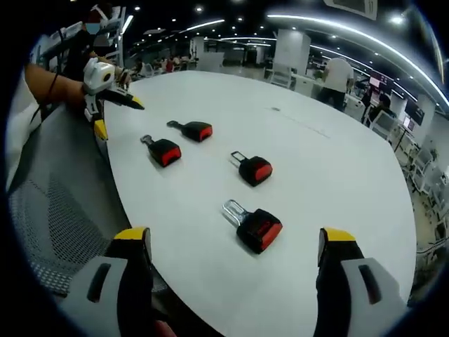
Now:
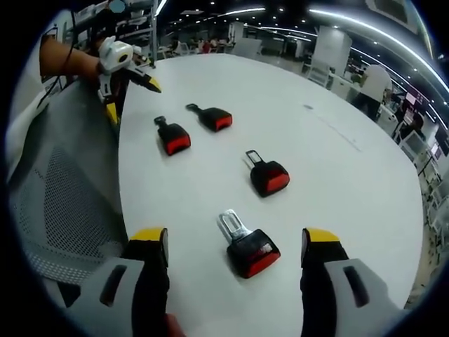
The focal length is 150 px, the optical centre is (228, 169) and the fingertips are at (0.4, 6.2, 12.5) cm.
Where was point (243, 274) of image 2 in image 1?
[256, 249]
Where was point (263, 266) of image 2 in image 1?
[271, 239]
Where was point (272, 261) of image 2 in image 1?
[277, 232]
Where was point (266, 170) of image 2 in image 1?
[252, 164]
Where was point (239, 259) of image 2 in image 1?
[250, 237]
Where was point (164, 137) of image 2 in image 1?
[156, 151]
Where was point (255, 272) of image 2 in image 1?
[266, 246]
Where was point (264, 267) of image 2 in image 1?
[272, 240]
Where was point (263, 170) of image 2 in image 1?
[249, 165]
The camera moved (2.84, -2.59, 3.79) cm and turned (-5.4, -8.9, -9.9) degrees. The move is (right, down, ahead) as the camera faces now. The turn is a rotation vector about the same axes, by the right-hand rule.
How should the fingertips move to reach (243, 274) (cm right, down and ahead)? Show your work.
Same point in image 1: (256, 249)
Lens distortion: too large to triangulate
Depth ≈ 13.8 cm
Right of the camera ≈ 1.7 cm
Down from the camera ≈ 11.9 cm
Offset = (right, down, depth) − fingertips = (1.7, 11.9, 13.8) − (0.4, 6.2, 12.5) = (1.3, 5.7, 1.3) cm
Between the fingers? no
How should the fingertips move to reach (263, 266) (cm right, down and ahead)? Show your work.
Same point in image 1: (271, 239)
Lens distortion: too large to triangulate
Depth ≈ 13.9 cm
Right of the camera ≈ 3.9 cm
Down from the camera ≈ 11.0 cm
Offset = (right, down, depth) − fingertips = (3.9, 11.0, 13.9) − (0.4, 6.2, 12.5) = (3.5, 4.8, 1.4) cm
Between the fingers? no
